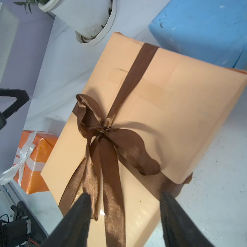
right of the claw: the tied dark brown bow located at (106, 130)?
No.
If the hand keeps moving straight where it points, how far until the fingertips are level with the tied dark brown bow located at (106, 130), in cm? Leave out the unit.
7.4
